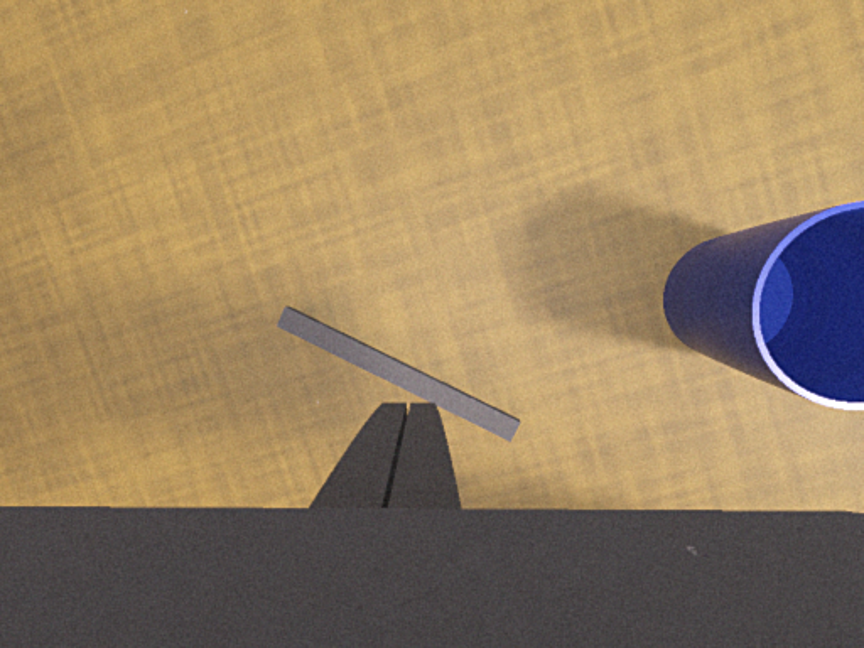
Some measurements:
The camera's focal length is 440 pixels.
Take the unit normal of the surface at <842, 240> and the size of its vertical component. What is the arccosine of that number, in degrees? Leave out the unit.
88

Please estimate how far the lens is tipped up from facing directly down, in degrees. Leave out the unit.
8

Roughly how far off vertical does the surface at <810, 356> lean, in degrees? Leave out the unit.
3

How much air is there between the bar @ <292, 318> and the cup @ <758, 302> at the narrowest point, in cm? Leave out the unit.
6.3

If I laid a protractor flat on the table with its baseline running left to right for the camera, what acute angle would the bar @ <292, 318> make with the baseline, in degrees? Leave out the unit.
25

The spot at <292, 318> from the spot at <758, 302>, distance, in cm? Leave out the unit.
14.5

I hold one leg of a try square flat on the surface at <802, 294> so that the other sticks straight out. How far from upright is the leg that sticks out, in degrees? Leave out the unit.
86

